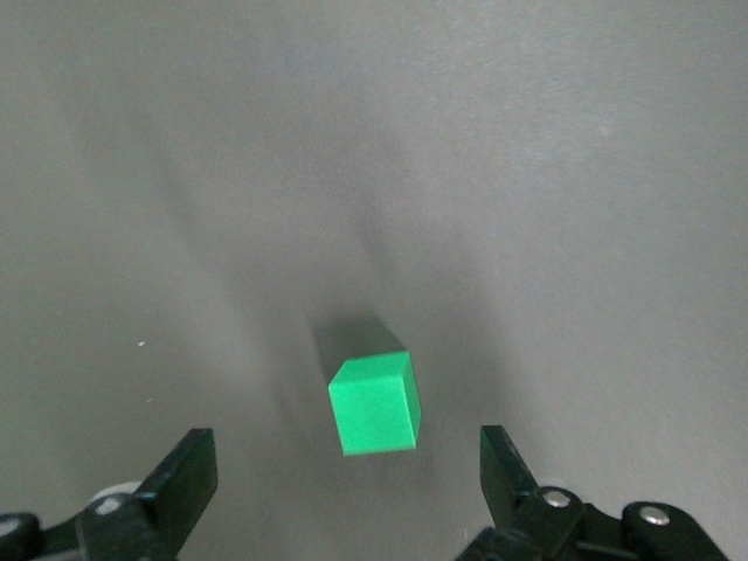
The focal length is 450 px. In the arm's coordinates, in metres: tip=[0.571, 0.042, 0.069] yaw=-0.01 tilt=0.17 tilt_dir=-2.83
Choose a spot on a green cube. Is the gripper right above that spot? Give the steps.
Green cube: pixel (372, 390)
Spot straight below the gripper: (368, 412)
Offset right in the picture ≈ 0.001 m
Offset up in the picture ≈ 0.010 m
Picture right, in the arm's axes = (cos(yaw), sin(yaw)) = (cos(-0.01), sin(-0.01)) = (1.000, -0.010)
Picture up, in the arm's axes = (-sin(yaw), cos(yaw)) = (0.010, 1.000)
Move = offset right · picture right + offset up · picture up = 0.001 · (1.000, -0.010) + 0.010 · (0.010, 1.000) = (0.001, 0.010) m
Target = tip + move = (0.571, 0.042) + (0.001, 0.010) = (0.572, 0.052) m
Distance to move = √(0.001² + 0.010²) = 0.010 m
Lined up (within 0.02 m)? 0.010 < 0.02, so yes
